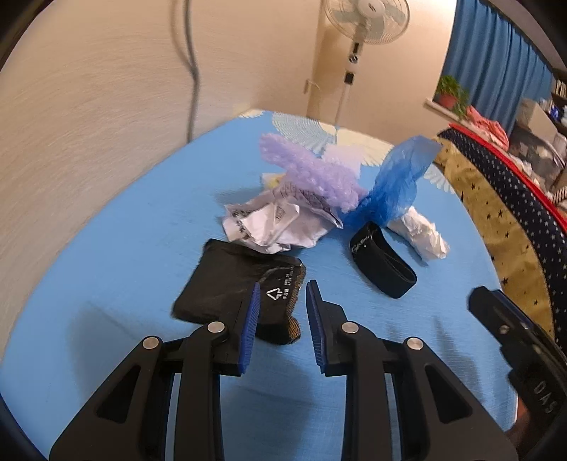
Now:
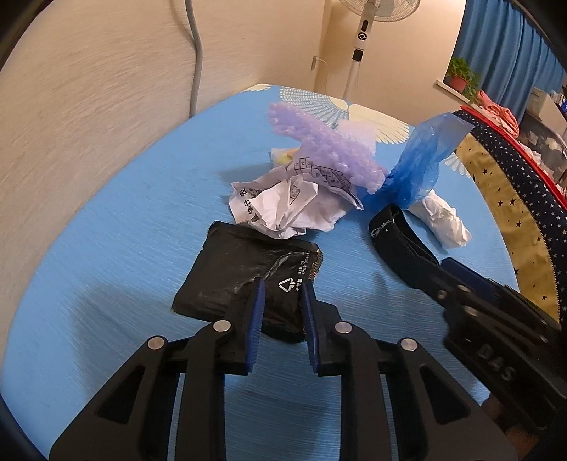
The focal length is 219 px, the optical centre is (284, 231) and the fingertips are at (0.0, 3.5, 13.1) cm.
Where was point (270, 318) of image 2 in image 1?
[262, 322]
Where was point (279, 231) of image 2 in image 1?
[266, 246]
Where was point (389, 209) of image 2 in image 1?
[367, 227]
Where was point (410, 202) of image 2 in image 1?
[386, 219]
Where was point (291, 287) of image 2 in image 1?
[278, 296]
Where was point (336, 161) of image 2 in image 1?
[314, 185]
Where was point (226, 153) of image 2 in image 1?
[222, 177]
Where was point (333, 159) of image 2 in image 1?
[311, 184]
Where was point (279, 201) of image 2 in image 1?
[266, 221]
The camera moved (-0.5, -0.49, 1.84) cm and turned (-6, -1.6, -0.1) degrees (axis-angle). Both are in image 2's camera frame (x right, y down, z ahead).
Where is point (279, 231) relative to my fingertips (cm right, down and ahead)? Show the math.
Match in image 1: (266, 246)
Lens distortion: small
With the camera's turn undone = (266, 246) rotated by (6, 1.6, 0.1) degrees = (272, 223)
Shift in y = 223 - 231 = -8 px, too small to triangulate
Depth ≈ 12.6 cm
Right of the camera = (x - centre x) * depth / focal length = (279 - 284) * 12.6 / 219 = -0.3 cm
Down from the camera = (y - centre y) * depth / focal length = (231 - 231) * 12.6 / 219 = 0.0 cm
From the fingertips = (right, down, depth) - fingertips = (-0.3, 0.0, 12.6) - (0.0, 3.5, 13.1) = (-0.3, -3.5, -0.5) cm
Between the fingers? no
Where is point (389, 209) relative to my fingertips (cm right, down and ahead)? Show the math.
Match in image 1: (367, 227)
Lens distortion: too large to triangulate
Depth ≈ 15.7 cm
Right of the camera ≈ 8.2 cm
Down from the camera ≈ -1.8 cm
From the fingertips = (right, down, depth) - fingertips = (8.2, -1.8, 15.7) - (0.0, 3.5, 13.1) = (8.2, -5.3, 2.6) cm
Between the fingers? no
